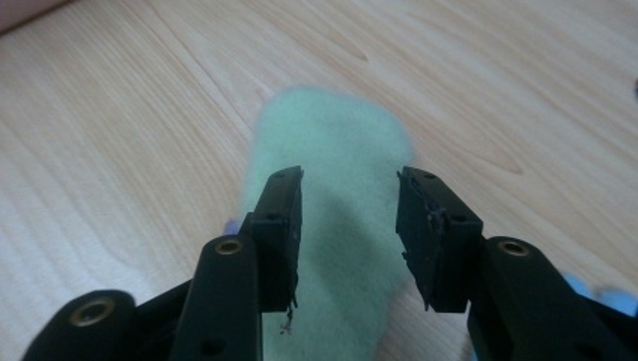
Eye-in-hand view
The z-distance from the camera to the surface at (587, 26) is 7.9 in.
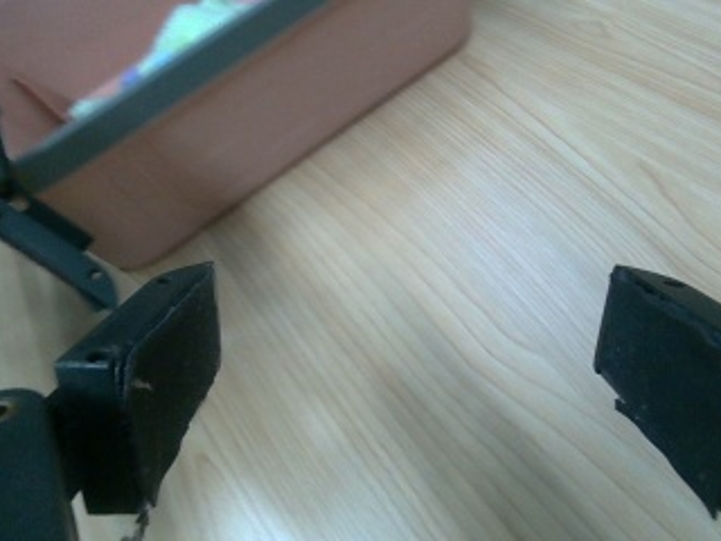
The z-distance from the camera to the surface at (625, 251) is 7.7 in.
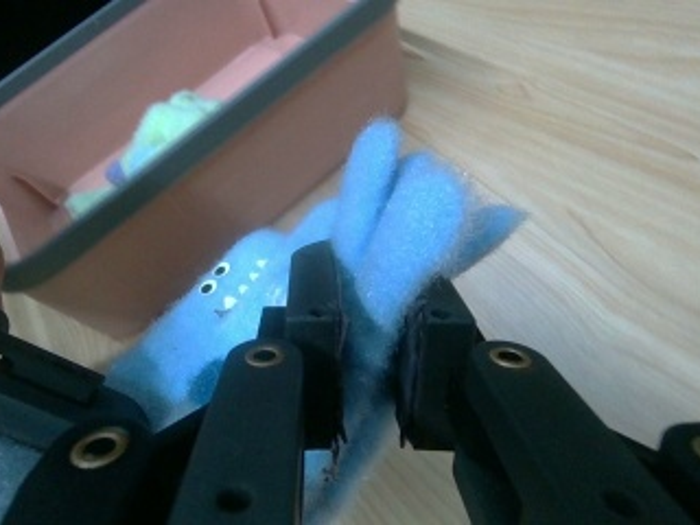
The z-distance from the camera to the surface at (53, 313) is 11.5 in.
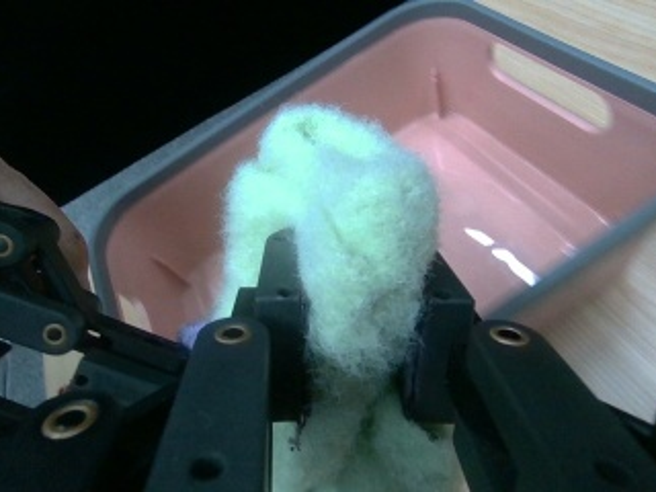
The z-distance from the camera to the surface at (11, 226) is 3.5 in.
